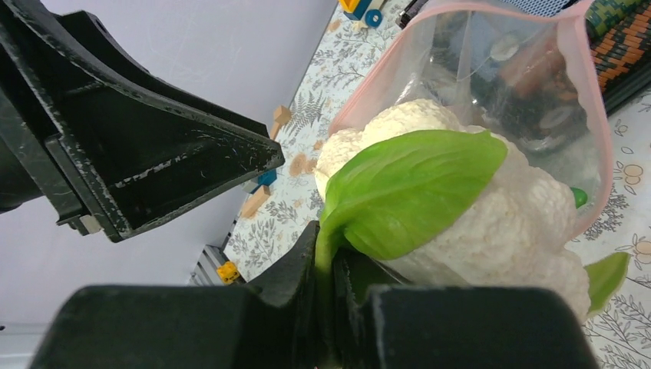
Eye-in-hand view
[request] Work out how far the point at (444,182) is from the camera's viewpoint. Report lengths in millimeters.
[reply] roughly 86 millimeters
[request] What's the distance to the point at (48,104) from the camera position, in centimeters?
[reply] roughly 12.1 centimeters
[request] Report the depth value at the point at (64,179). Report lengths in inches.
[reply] roughly 5.4 inches
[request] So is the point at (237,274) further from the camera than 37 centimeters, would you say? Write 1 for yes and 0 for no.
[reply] 1
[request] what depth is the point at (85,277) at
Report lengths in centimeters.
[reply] roughly 62.9 centimeters
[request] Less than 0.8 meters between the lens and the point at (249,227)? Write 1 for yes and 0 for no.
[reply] 1
